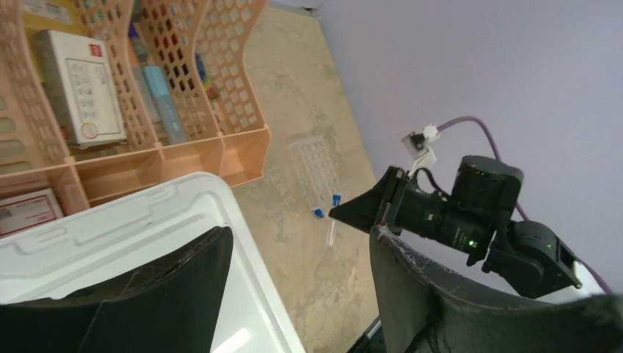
Keeping the gripper fixed, to line up with it the white box at (78, 86) would have to be pushed in this view to the right.
When the peach divided organizer at (184, 27) and the white plastic tray at (70, 254) are compared, the object closer to the robot's fingertips is the white plastic tray.
Looking at the image, the white box at (78, 86) is positioned relative to the peach divided organizer at (184, 27) in this vertical direction: down.
The depth of the white plastic tray at (70, 254) relative to the white box at (78, 86), from the camera's perspective: closer.
